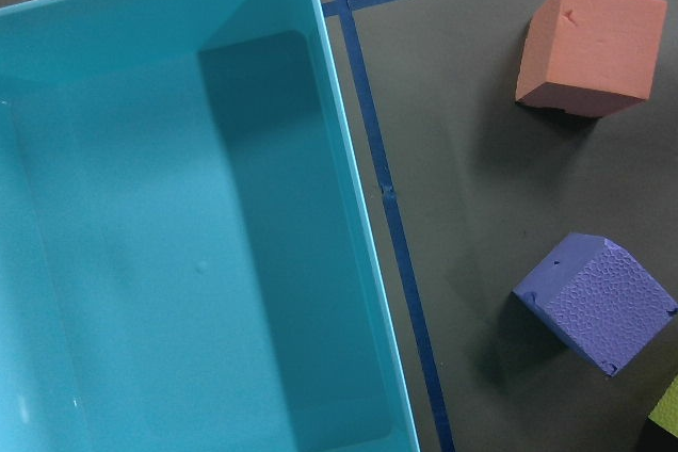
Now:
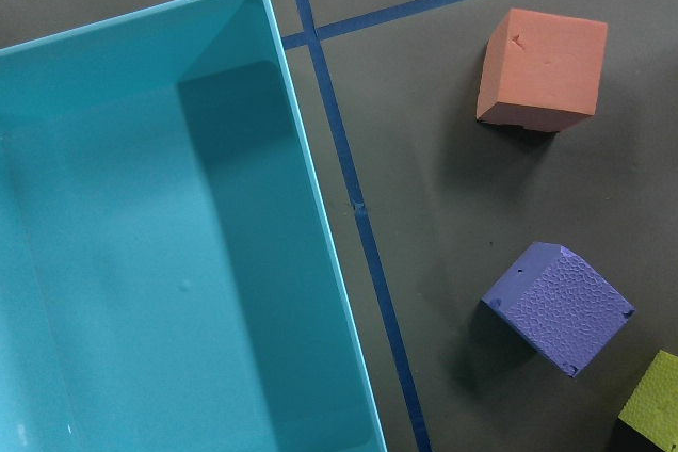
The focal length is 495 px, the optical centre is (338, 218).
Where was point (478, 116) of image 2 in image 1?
[517, 98]
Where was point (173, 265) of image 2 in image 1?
[189, 246]
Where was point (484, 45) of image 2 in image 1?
[527, 21]
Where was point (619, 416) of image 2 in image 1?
[650, 416]
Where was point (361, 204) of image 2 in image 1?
[390, 187]
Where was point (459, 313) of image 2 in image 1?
[489, 305]
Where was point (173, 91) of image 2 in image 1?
[193, 60]
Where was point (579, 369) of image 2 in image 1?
[618, 368]
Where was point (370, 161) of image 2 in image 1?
[401, 142]
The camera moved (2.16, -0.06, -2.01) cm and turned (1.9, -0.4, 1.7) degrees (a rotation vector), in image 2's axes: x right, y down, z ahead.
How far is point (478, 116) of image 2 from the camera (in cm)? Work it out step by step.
Match in image 1: (517, 98)
Lens distortion: small
Without the rotation = (517, 98) rotated by (-1.9, 0.4, -1.7) degrees = (516, 110)
Parallax in x = 516 - 478 = 38 px
Pixels from centre = 516 - 338 = 178 px
Depth = (focal length · move right - pixels from centre · move ahead) / parallax = (495 · 2.16 - 178 · (-2.01)) / 38 = (1069.2 - (-357.78)) / 38 = 1426.98 / 38 = 37.6 cm
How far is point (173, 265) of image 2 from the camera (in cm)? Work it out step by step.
Match in image 1: (189, 246)
Lens distortion: small
Without the rotation = (189, 246) rotated by (-1.9, 0.4, -1.7) degrees = (194, 267)
Parallax in x = 194 - 173 = 21 px
Pixels from centre = 194 - 338 = -144 px
Depth = (focal length · move right - pixels from centre · move ahead) / parallax = (495 · 2.16 - (-144) · (-2.01)) / 21 = (1069.2 - 289.44) / 21 = 779.76 / 21 = 37.1 cm
